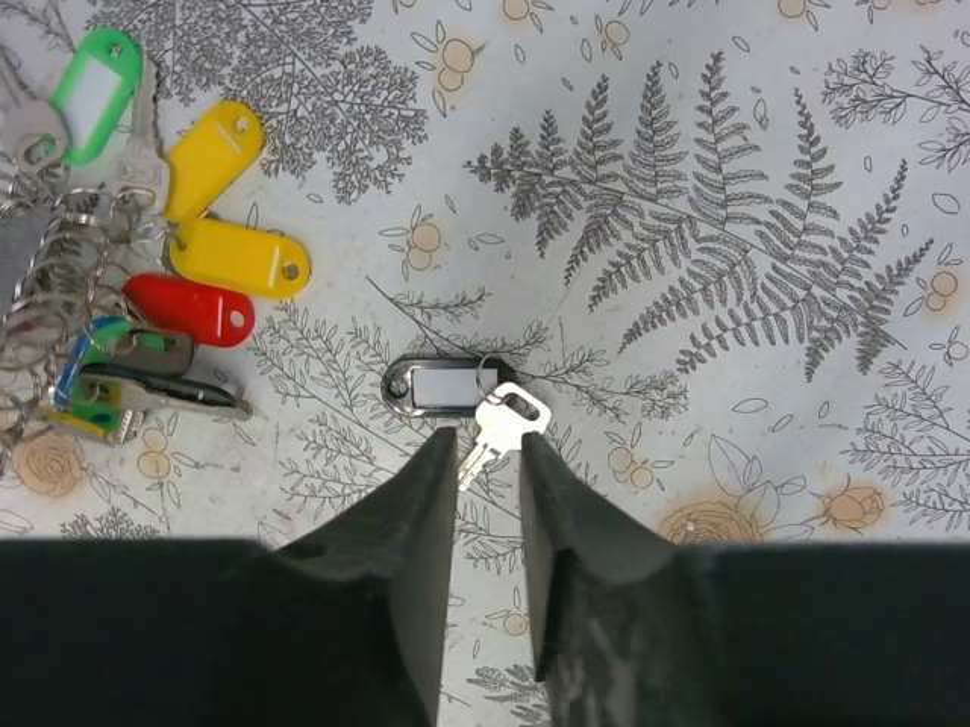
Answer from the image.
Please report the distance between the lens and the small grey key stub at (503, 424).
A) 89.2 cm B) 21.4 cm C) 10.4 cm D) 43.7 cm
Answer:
B
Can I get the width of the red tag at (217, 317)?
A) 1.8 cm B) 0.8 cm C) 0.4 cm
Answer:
A
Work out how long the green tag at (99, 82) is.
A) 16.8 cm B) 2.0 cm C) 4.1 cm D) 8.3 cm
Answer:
C
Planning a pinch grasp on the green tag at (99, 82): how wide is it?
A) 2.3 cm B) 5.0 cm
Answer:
A
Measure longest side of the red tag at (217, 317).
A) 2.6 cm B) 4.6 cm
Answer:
B
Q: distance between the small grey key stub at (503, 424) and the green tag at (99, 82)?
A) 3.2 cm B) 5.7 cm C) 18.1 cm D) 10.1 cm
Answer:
C
